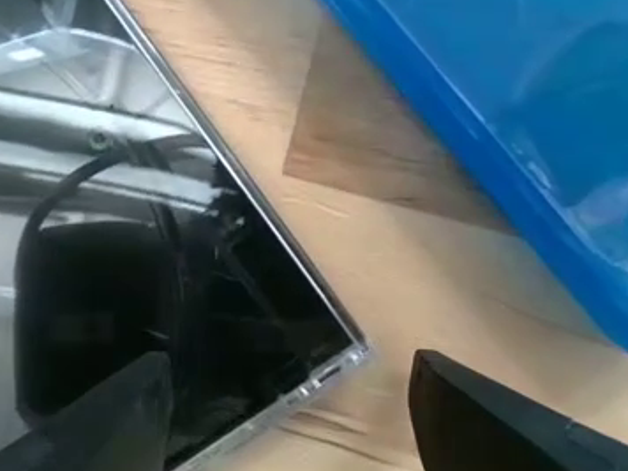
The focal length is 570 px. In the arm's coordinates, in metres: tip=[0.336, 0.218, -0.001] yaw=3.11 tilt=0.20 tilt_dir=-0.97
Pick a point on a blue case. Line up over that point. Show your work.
Blue case: pixel (588, 69)
Going straight down, the gripper lands at: (291, 359)
Gap right in the image ≈ 0.048 m
Gap up in the image ≈ 0.056 m
Image right, in the arm's axes = (cos(yaw), sin(yaw)) = (cos(3.11), sin(3.11)) = (-1.000, 0.032)
Image up, in the arm's axes = (-sin(yaw), cos(yaw)) = (-0.032, -1.000)
Move = gap right * image right + gap up * image up = 0.048 * (-1.000, 0.032) + 0.056 * (-0.032, -1.000) = (-0.050, -0.054) m
Goal = tip + move = (0.336, 0.218) + (-0.050, -0.054) = (0.286, 0.164) m
Distance to move = sqrt((-0.050)^2 + (-0.054)^2) = 0.074 m
Lined up before the move (within 0.02 m)? 0.074 >= 0.02, so no
